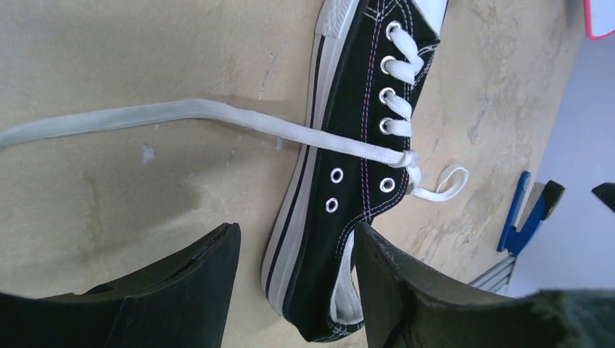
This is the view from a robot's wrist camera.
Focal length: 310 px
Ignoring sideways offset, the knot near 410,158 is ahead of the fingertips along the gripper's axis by 49 millimeters.
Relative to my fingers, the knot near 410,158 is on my right.
